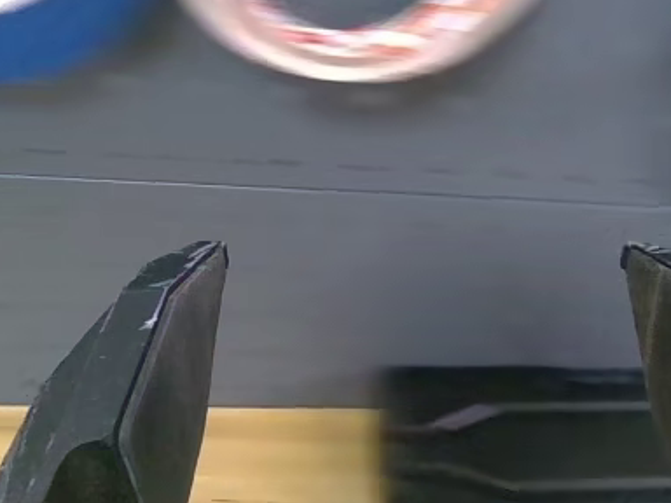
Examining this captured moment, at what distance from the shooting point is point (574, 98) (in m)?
0.21

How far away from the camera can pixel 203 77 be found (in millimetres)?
201

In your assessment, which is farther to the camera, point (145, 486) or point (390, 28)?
point (390, 28)

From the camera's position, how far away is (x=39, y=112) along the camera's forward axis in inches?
8.12

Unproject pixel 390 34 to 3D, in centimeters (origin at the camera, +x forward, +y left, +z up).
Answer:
(17.2, -1.4, 5.5)

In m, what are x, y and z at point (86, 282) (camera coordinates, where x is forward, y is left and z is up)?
(0.253, 0.089, -0.011)

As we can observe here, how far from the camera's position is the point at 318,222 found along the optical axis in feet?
0.79

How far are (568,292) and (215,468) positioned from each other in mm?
159

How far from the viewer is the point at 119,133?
0.21m

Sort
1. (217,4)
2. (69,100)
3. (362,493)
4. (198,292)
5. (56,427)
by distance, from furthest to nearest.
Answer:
(362,493) > (69,100) > (217,4) > (198,292) > (56,427)

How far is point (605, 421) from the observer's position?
278 mm

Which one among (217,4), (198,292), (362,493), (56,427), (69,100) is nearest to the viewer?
(56,427)

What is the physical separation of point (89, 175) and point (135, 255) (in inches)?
1.40

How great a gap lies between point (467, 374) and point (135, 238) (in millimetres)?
146

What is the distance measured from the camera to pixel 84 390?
0.08 m

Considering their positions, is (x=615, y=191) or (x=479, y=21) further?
(x=615, y=191)

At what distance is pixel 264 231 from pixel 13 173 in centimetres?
8.2

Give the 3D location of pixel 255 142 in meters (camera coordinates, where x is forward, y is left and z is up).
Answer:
(0.217, 0.025, 0.034)

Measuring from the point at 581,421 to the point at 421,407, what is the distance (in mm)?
65

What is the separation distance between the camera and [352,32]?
0.17m

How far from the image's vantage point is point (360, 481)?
0.29m

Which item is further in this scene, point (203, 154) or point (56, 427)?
point (203, 154)
